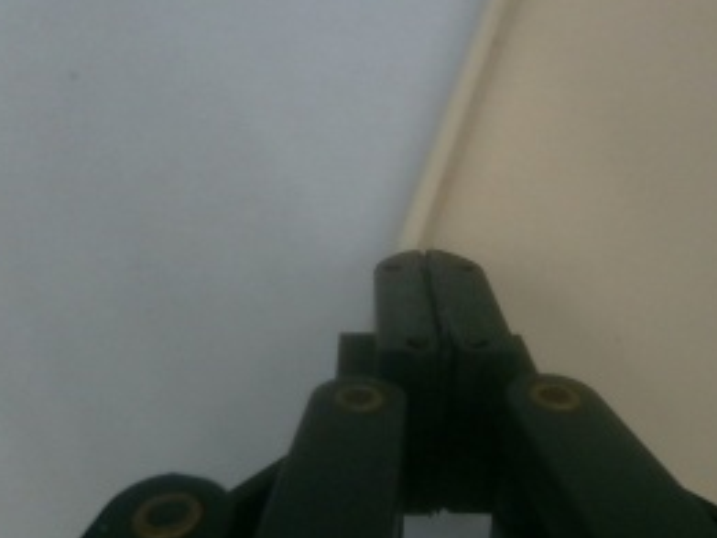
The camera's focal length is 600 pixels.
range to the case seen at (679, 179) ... 115 millimetres
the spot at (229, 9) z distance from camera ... 133 millimetres
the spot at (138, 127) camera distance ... 131 millimetres
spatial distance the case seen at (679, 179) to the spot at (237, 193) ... 89 millimetres
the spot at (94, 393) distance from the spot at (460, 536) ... 77 millimetres
